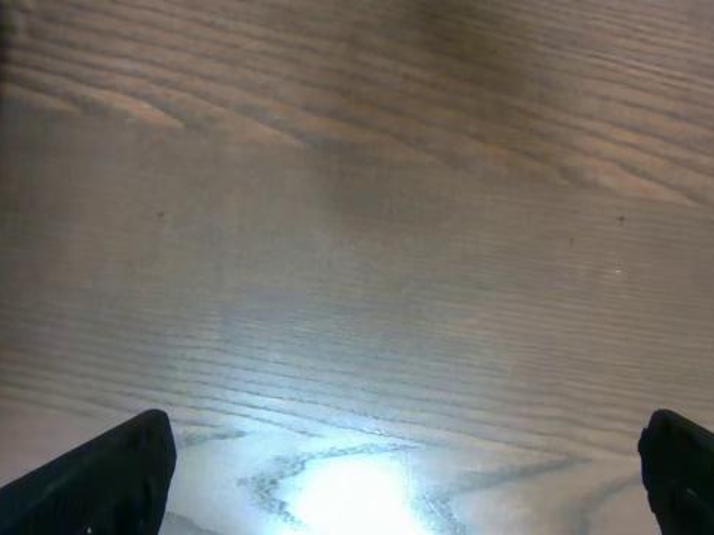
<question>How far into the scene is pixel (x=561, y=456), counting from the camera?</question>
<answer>Looking through the camera, pixel (x=561, y=456) is about 0.309 m away.</answer>
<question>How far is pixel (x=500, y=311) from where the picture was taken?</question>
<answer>Seen from the camera, pixel (x=500, y=311) lies at a depth of 0.310 m.</answer>
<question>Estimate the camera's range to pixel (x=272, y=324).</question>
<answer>Seen from the camera, pixel (x=272, y=324) lies at a depth of 0.308 m.</answer>
